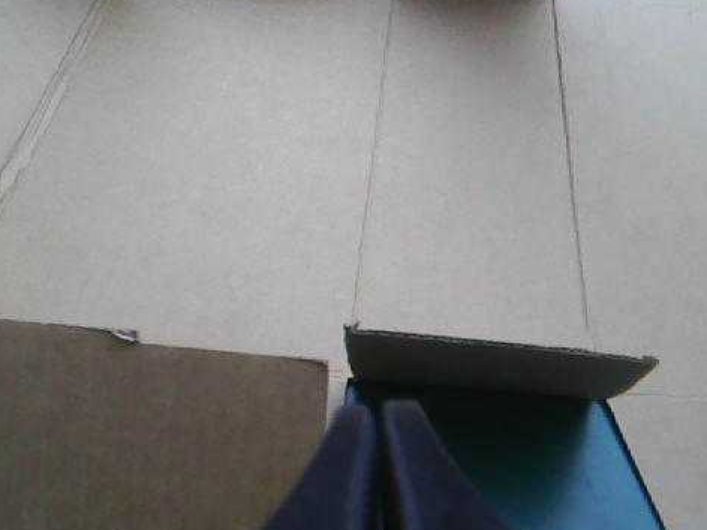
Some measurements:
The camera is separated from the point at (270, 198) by 36.0 cm.
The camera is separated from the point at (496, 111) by 39.5 cm.
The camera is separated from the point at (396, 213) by 35.4 cm.
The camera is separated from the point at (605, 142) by 38.2 cm.
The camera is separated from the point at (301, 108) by 39.6 cm.
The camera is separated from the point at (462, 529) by 8.0 cm.
